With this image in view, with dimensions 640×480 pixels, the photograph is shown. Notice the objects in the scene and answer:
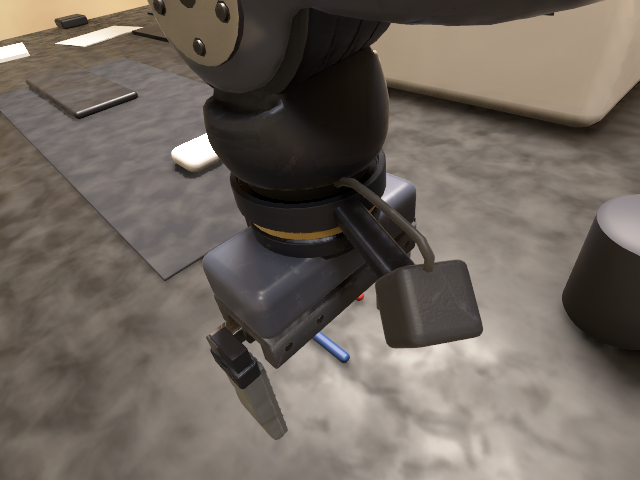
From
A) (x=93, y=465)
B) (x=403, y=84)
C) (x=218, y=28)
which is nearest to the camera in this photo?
(x=218, y=28)

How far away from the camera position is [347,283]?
7.66 inches

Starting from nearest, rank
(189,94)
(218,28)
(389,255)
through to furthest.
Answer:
(218,28) → (389,255) → (189,94)

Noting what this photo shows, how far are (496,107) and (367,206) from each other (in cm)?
62.0

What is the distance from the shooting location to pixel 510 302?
1.213 feet

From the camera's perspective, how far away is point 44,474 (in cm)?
29.7

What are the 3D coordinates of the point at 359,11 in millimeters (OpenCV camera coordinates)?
(9, -52, 87)

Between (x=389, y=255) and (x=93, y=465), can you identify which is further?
(x=93, y=465)

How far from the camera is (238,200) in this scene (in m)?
0.162

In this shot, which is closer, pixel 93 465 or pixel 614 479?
pixel 614 479

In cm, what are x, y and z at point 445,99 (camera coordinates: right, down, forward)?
(24.2, -27.1, 74.4)

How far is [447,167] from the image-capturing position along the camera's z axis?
56.1 centimetres

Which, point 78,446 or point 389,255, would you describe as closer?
point 389,255

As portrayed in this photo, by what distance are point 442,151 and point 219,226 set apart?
355 mm

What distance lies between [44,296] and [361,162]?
1.519 feet

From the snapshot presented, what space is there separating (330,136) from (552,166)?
51.8cm

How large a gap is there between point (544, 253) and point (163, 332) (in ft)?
1.334

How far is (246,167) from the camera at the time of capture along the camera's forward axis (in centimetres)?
13.7

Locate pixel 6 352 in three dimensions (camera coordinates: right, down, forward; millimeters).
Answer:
(-318, 114, 391)

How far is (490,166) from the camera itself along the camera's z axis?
0.551 m

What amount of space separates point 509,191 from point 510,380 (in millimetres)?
275

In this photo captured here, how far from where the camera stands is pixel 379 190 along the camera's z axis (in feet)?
0.529

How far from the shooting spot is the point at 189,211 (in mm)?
540
